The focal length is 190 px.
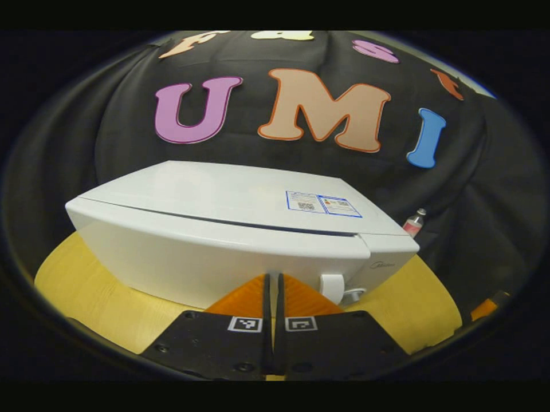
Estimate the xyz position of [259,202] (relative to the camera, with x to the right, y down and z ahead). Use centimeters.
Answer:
(-1.6, -0.4, 19.1)

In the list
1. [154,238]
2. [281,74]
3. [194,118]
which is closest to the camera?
[154,238]

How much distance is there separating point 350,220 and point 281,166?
1.151ft

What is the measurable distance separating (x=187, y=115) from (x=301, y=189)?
45.6 cm

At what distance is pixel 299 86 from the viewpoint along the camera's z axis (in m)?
0.380

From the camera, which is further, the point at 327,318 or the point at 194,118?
the point at 194,118

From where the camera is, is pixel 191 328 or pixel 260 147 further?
pixel 260 147

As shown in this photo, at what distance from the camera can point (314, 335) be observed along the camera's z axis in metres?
0.059

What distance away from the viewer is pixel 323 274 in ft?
0.463

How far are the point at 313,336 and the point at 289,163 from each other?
472 mm

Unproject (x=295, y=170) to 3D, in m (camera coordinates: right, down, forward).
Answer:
(0.058, -0.111, 0.495)

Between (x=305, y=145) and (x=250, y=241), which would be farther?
(x=305, y=145)

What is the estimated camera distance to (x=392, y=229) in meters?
0.169

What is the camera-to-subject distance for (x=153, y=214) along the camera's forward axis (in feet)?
0.443

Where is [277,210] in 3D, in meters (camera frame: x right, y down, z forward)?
(0.002, 0.005, 0.179)

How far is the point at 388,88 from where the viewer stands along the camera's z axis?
368 mm

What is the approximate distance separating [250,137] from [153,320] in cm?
52.2

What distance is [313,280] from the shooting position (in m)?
0.146

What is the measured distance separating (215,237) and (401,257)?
0.172 m

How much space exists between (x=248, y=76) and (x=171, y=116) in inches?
10.87

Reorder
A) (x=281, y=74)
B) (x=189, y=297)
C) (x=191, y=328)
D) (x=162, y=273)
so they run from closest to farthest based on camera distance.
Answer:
(x=191, y=328) < (x=162, y=273) < (x=189, y=297) < (x=281, y=74)

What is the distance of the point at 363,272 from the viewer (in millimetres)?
153

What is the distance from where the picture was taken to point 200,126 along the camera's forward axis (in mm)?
456
